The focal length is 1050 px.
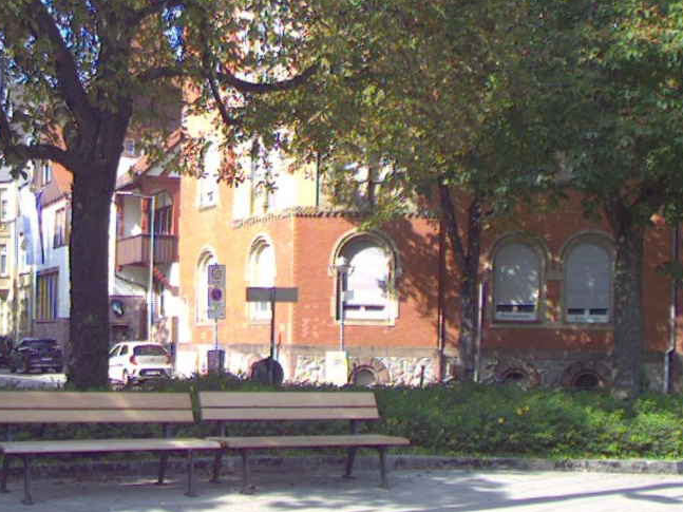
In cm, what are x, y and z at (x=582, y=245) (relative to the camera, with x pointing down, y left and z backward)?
(-24, -681, -3344)

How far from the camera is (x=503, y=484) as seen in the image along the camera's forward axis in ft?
34.4

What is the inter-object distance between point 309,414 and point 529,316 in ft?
78.0

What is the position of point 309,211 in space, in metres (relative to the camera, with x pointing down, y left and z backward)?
(-1.27, 1.01, -32.00)

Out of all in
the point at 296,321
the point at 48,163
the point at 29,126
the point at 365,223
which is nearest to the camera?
the point at 29,126

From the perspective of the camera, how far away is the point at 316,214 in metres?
32.1

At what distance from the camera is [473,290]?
29532 mm

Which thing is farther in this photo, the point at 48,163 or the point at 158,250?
the point at 158,250

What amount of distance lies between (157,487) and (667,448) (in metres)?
6.54

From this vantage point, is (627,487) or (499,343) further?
(499,343)

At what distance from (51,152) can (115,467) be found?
6.03 meters

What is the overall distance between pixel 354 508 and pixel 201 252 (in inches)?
1192

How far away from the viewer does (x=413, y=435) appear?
39.5 ft

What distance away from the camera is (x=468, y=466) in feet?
37.9

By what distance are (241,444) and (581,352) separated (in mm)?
24792

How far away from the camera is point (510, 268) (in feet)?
111

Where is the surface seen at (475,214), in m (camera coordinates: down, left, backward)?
(-1.00, -3.38, -29.58)

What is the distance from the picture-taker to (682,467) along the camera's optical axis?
12621 millimetres

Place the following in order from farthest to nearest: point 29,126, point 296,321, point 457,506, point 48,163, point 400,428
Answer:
point 296,321
point 48,163
point 29,126
point 400,428
point 457,506

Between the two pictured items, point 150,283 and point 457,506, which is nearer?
point 457,506

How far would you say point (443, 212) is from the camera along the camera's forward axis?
3290cm

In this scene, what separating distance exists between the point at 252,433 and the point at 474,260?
20530 mm

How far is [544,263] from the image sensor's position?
109ft
